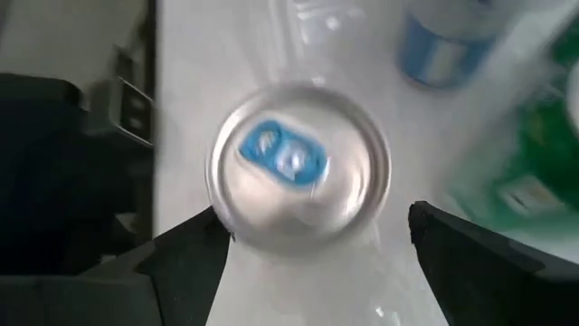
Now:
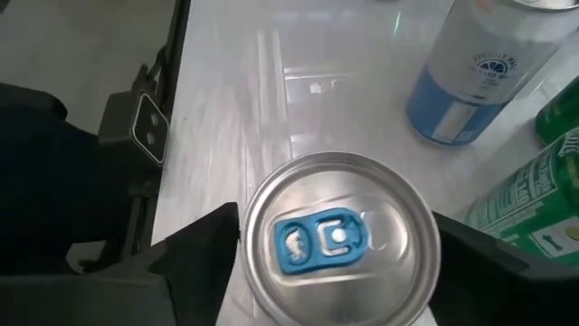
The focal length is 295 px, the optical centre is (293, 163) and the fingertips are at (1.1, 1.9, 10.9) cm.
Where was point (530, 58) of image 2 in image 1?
out of view
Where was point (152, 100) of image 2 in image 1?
[134, 82]
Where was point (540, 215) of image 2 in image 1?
[506, 172]
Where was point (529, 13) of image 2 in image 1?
out of view
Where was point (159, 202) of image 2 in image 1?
[157, 180]
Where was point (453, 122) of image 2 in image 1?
[442, 63]
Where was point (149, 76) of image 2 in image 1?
[129, 58]
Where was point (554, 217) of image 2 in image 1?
[517, 175]
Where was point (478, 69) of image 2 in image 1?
[462, 3]
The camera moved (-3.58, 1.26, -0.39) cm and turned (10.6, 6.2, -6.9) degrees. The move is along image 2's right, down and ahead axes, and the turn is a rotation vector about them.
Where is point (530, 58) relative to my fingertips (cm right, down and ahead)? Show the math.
Match in image 1: out of view, so can't triangulate
Depth ≈ 15.9 cm
Right of the camera ≈ 13.0 cm
Down from the camera ≈ -5.7 cm
From the fingertips = (right, down, depth) - fingertips = (13.0, -5.7, 15.9) - (1.1, 1.9, 10.9) = (11.9, -7.6, 5.0) cm
Between the fingers? no
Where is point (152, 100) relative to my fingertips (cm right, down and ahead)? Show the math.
Match in image 1: (134, 82)
Lens distortion: small
With the camera's turn undone = (134, 82) rotated by (-10.6, -6.2, 6.9) degrees = (106, 114)
Shift in x = 106 - 152 = -46 px
Pixels from centre = 106 - 293 = -187 px
Depth = (focal length × move right - pixels from centre × move ahead) / shift = (295 × (-3.58) - (-187) × (-0.39)) / (-46) = (-1056.1 - 72.93) / (-46) = -1129.03 / (-46) = 24.5 cm
Right of the camera = (x - centre x) × depth / focal length = (152 - 293) × 24.5 / 295 = -11.7 cm
Down from the camera = (y - centre y) × depth / focal length = (100 - 163) × 24.5 / 295 = -5.2 cm
From the fingertips = (right, down, depth) - fingertips = (-11.7, -5.2, 24.5) - (1.1, 1.9, 10.9) = (-12.8, -7.1, 13.6) cm
Between the fingers? no
